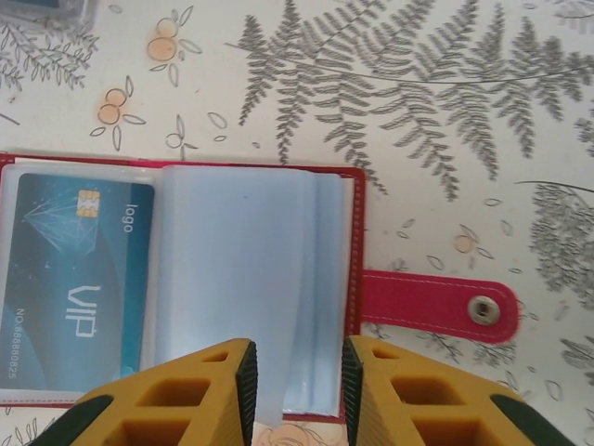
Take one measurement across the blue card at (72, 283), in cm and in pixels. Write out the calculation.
Real size ≈ 9.6 cm
Endpoints: (66, 399), (79, 166)
Size in the image = √((79 − 66)² + (399 − 166)²) = 233 px
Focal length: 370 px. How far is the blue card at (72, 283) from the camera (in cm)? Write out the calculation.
Depth = focal length × real size ÷ size in the image = 370 × 9.6 ÷ 233 = 15.2 cm
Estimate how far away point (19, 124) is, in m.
0.161
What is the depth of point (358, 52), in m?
0.159
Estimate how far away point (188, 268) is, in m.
0.147
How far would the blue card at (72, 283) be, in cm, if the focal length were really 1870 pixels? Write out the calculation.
Depth = focal length × real size ÷ size in the image = 1870 × 9.6 ÷ 233 = 77.0 cm
